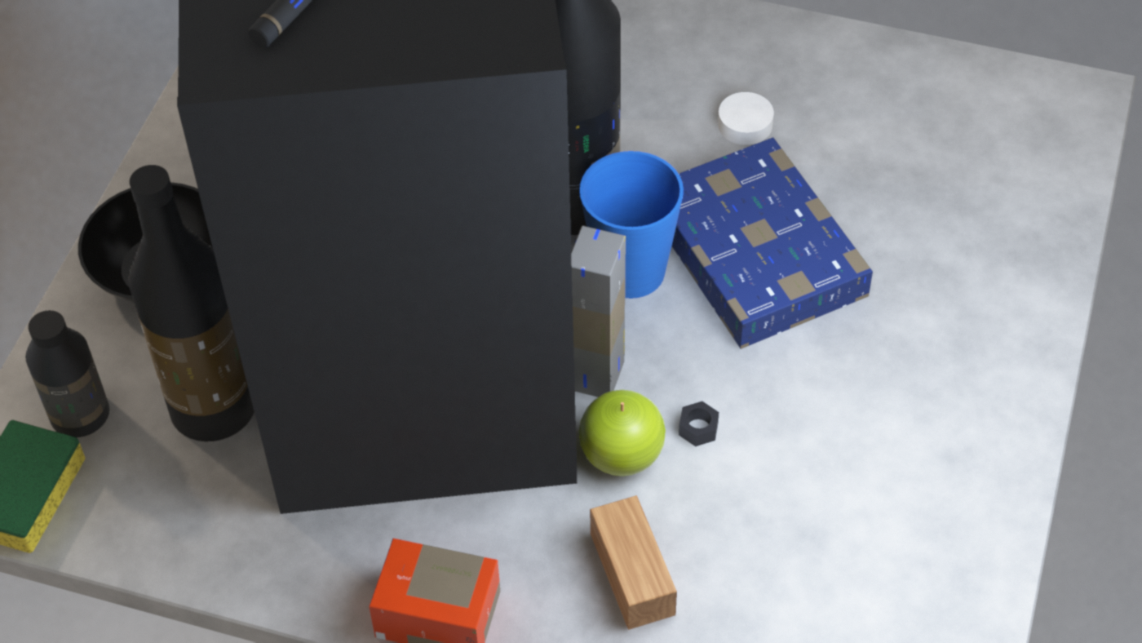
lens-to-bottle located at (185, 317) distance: 1.59 meters
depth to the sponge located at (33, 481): 1.67 meters
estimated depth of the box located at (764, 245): 1.80 meters
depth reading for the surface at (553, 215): 1.42 meters
